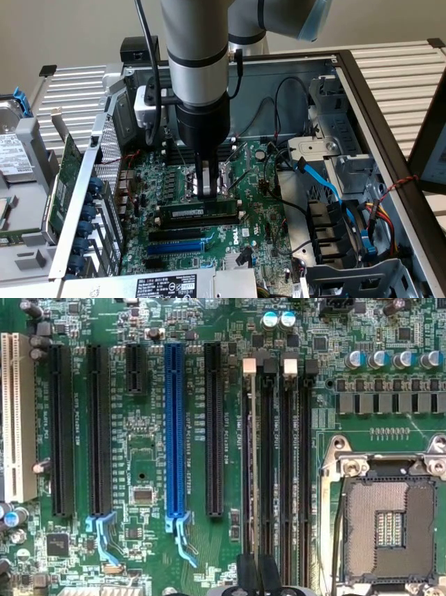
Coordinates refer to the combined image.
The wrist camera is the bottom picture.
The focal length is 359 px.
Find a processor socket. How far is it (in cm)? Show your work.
Position in the image: (390, 523)
Endpoints: (388, 583), (390, 478)
Apparent span = sqrt((390 - 388)^2 + (583 - 478)^2) = 105 px
Actual span ≈ 5.8 cm
Depth = focal length * actual span / apparent span = 359 * 5.8 / 105 = 19.8 cm
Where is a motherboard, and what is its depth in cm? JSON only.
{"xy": [146, 310], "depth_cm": 19.2}
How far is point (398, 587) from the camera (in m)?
0.194
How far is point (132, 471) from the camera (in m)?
0.195
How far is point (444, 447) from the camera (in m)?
0.194
